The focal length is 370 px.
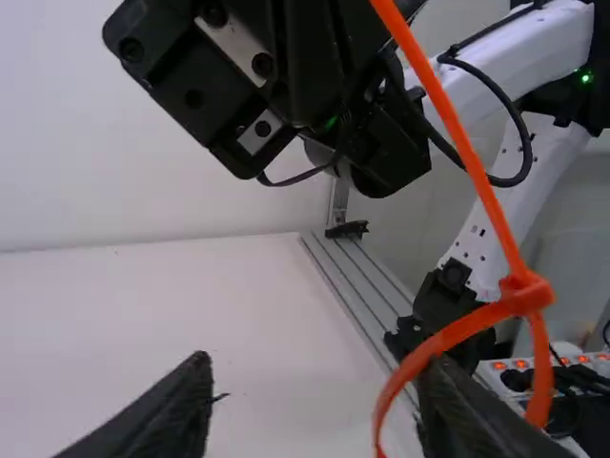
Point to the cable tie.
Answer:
[478,180]

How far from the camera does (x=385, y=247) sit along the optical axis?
113.4 centimetres

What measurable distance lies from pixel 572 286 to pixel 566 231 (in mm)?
283

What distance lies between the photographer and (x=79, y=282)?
69.4 centimetres

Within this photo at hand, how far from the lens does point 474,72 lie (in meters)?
0.274

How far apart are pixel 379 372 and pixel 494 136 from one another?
0.733 meters

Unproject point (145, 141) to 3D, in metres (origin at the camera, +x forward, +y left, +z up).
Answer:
(0.767, 0.348, 0.188)

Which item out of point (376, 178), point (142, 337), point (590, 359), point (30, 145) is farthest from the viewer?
point (30, 145)

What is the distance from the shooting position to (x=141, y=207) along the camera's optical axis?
2.700 ft

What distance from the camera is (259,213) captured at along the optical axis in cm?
91.8

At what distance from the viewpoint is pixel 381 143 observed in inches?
9.22

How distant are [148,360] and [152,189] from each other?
411mm

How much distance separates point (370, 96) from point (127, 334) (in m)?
0.538

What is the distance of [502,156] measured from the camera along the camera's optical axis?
38.8cm

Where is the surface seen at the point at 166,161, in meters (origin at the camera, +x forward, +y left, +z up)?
(0.797, 0.316, 0.152)

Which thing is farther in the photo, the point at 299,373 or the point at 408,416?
the point at 299,373

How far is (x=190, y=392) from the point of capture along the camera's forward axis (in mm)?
78

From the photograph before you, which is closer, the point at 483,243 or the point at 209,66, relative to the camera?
the point at 209,66
